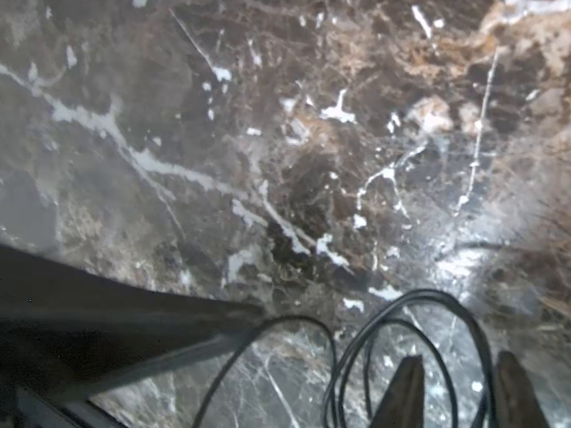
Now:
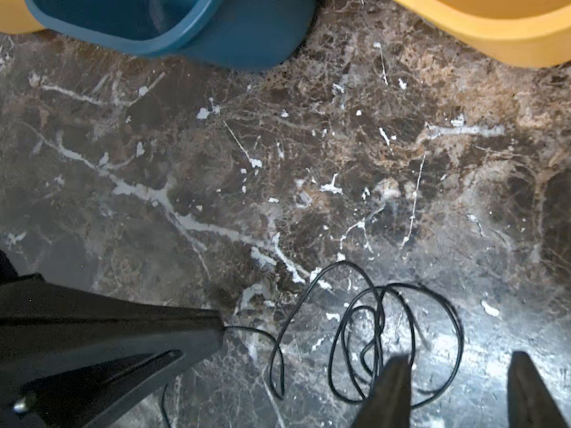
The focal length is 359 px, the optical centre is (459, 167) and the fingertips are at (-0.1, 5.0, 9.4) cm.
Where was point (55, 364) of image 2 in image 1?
out of view
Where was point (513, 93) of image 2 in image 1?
out of view
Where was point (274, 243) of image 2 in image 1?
[261, 196]
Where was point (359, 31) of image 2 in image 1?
out of view
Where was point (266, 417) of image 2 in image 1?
[277, 415]
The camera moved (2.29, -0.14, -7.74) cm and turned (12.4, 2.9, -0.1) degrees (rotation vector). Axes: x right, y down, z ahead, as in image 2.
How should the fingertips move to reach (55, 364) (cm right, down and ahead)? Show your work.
In image 1: out of view, so can't triangulate
Estimated depth ≈ 13.6 cm
Right of the camera ≈ -15.4 cm
Down from the camera ≈ 7.0 cm
Offset = (right, down, depth) - fingertips = (-15.4, 7.0, 13.6) - (-0.1, 5.0, 9.4) = (-15.3, 2.0, 4.2) cm
Is that point where the fingertips would close? no
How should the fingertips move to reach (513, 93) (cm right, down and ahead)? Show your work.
In image 1: out of view, so can't triangulate
Estimated depth ≈ 17.2 cm
Right of the camera ≈ 2.6 cm
Down from the camera ≈ -3.3 cm
Offset = (right, down, depth) - fingertips = (2.6, -3.3, 17.2) - (-0.1, 5.0, 9.4) = (2.7, -8.3, 7.8) cm
Is that point where the fingertips would close? no
